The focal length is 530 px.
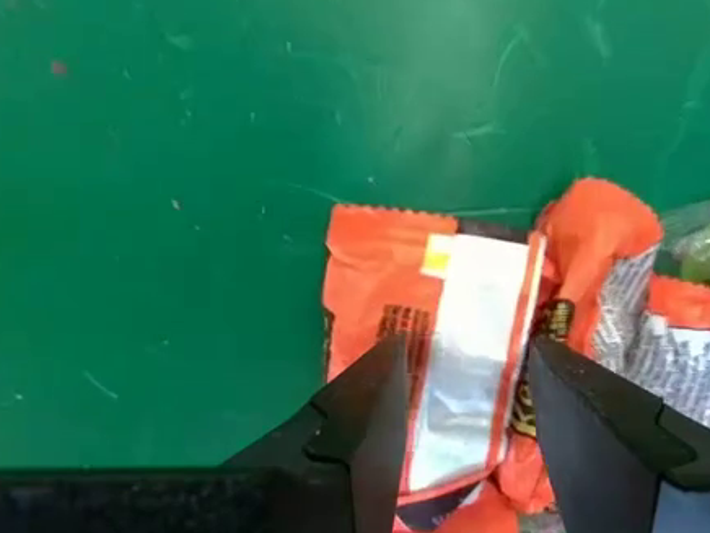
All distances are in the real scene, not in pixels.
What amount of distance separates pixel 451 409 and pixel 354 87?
71 mm

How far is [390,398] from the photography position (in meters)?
0.08

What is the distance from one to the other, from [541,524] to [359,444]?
0.09m

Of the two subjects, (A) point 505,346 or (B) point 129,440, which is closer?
(A) point 505,346

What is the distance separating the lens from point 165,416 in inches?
5.02

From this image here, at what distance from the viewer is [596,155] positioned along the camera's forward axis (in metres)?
0.12

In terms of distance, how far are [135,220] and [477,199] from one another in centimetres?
7.4

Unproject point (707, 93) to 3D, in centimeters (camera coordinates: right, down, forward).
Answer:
(8.6, -4.3, 11.9)

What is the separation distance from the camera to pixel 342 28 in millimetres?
109

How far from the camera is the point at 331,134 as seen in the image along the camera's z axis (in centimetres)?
11.4

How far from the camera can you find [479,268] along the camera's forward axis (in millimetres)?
108

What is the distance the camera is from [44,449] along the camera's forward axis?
0.418ft

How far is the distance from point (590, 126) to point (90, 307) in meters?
0.12

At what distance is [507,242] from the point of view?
108mm

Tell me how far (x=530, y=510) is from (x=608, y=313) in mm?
51

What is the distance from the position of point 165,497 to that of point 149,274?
88mm

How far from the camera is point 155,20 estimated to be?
0.349 ft

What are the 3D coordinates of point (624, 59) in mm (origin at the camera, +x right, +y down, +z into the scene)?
(63, -48, 115)

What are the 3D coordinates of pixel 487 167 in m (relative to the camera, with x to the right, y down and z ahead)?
(0.031, -0.023, 0.119)
